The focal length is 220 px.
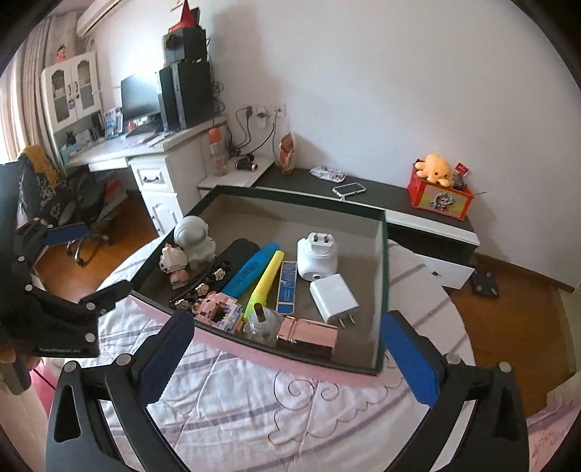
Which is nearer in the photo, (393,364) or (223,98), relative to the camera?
(393,364)

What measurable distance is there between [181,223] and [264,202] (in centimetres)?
14.2

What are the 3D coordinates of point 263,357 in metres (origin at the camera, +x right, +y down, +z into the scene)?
(-0.020, 0.098, 0.185)

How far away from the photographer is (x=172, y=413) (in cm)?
16.1

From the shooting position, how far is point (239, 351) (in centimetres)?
19.7

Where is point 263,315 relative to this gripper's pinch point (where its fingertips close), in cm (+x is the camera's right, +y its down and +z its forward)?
(-2.0, 2.2, 5.9)

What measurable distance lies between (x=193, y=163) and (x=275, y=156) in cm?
49.3

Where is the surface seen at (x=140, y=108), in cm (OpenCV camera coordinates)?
(-98.1, -95.0, 105.3)

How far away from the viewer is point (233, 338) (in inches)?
7.11

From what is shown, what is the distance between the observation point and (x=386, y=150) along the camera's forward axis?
1030 mm

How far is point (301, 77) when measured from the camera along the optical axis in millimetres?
899

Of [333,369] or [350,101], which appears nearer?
[333,369]

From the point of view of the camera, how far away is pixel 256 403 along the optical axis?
17.9cm

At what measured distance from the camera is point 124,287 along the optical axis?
14.7 cm

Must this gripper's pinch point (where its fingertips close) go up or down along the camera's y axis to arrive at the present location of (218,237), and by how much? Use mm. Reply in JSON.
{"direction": "up", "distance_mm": 55}

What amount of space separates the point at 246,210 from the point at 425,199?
0.945 m

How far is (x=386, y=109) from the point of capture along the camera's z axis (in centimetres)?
88.2

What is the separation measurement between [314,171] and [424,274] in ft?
3.319

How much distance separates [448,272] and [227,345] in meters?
1.161

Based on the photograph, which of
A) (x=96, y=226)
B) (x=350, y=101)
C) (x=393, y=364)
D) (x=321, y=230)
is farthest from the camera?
(x=96, y=226)

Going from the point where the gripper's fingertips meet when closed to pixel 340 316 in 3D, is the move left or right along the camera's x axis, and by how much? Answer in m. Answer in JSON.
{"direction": "right", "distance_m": 0.059}

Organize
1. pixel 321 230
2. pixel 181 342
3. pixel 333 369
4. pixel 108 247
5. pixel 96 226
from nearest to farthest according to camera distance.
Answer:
1. pixel 181 342
2. pixel 333 369
3. pixel 321 230
4. pixel 108 247
5. pixel 96 226

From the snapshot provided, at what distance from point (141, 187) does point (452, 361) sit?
130.6cm

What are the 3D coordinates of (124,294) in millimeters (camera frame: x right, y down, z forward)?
(-132, 37, 147)

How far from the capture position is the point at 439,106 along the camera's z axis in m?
0.754

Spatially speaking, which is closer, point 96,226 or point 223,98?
point 223,98

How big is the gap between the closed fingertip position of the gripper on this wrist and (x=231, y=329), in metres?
0.113
